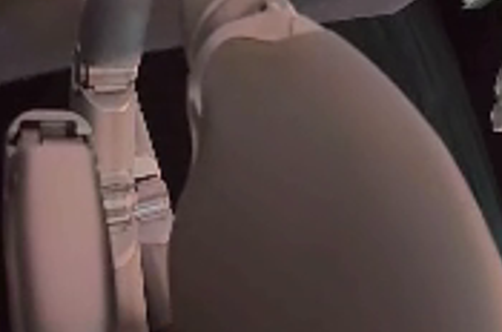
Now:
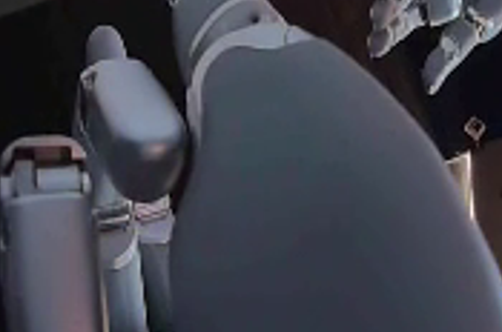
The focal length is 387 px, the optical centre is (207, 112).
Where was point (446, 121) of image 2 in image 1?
out of view
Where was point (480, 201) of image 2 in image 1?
out of view
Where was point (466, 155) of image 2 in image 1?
out of view
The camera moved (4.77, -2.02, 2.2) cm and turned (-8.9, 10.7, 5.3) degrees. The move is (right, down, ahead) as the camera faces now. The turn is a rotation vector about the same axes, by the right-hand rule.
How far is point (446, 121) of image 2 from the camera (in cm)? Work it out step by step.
Match in image 1: out of view, so can't triangulate
Depth ≈ 282.4 cm
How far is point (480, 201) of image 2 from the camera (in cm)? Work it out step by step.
Match in image 1: out of view, so can't triangulate
Depth ≈ 224.0 cm
